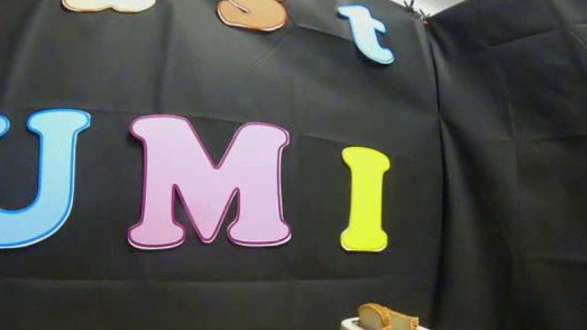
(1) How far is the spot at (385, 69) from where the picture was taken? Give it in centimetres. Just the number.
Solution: 111.7
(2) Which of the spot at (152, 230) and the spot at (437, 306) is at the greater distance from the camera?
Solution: spot at (437, 306)
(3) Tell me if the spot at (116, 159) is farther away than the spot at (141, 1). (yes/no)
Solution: No
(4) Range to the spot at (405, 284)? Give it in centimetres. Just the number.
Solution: 93.2
